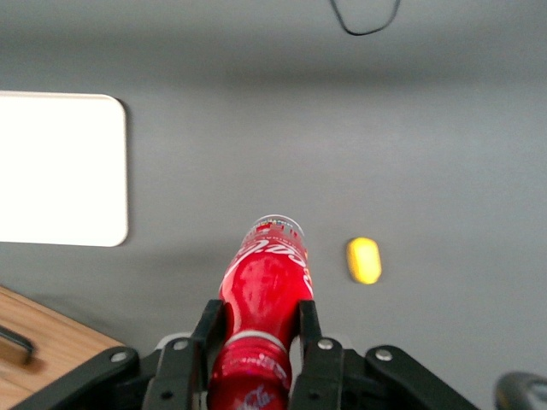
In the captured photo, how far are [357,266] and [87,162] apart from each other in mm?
499

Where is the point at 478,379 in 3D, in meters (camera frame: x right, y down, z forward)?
(0.376, 0.327, 0.611)

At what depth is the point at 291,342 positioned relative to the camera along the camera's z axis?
0.127 meters

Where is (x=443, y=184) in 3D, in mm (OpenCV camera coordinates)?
(289, -36, 570)

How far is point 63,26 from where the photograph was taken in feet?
1.802

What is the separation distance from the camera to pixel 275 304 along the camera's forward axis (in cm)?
13.3

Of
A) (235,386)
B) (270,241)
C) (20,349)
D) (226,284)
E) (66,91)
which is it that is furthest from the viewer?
(66,91)

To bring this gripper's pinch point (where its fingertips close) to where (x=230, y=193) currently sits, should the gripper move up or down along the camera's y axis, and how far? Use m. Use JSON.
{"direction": "up", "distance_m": 0.074}

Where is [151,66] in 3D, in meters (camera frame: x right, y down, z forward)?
(-0.213, -0.236, 0.554)

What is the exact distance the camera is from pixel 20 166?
1.885ft

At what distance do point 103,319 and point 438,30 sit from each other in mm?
775

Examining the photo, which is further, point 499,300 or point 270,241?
point 499,300

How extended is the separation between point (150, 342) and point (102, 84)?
0.469 m

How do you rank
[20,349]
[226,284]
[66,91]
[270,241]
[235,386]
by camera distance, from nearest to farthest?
[235,386]
[226,284]
[270,241]
[20,349]
[66,91]

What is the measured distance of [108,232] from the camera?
0.583 metres

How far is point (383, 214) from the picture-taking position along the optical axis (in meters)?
0.579

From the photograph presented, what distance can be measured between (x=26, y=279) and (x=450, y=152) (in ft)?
2.593

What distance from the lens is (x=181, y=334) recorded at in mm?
605

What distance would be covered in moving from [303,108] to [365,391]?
1.685 feet

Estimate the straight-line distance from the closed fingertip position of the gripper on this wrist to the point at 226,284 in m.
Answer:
0.021

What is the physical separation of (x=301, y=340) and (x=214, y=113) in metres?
0.502

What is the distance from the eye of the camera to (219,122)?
56.3cm

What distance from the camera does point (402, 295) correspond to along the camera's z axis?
595mm

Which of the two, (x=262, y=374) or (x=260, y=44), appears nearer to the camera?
(x=262, y=374)

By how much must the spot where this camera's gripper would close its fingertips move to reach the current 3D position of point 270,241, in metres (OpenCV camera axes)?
(0.006, -0.034, 0.025)

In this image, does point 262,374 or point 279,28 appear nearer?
point 262,374

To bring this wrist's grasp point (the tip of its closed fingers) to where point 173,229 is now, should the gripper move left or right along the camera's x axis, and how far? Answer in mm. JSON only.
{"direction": "left", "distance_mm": 176}
